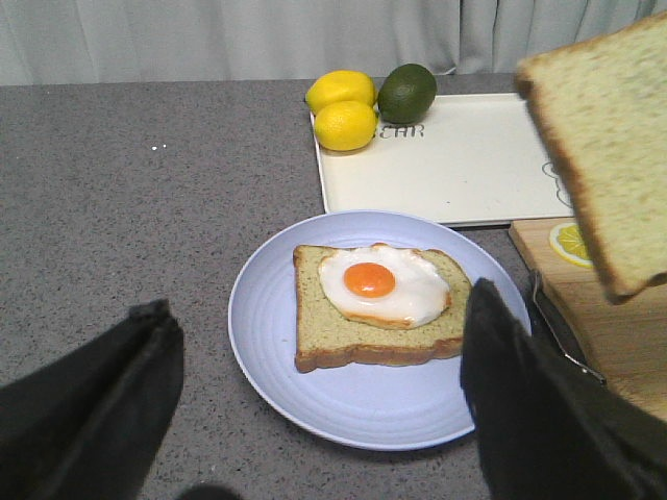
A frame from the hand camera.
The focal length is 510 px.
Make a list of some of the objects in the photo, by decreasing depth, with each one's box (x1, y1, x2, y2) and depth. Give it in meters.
yellow lemon: [305, 70, 376, 115], 0.613 m
white tray: [316, 94, 572, 226], 0.597 m
yellow lemon: [314, 100, 377, 151], 0.573 m
lemon slice: [549, 222, 593, 269], 0.465 m
fried egg: [319, 244, 450, 329], 0.393 m
wooden cutting board: [510, 218, 667, 421], 0.383 m
light blue plate: [228, 210, 530, 450], 0.353 m

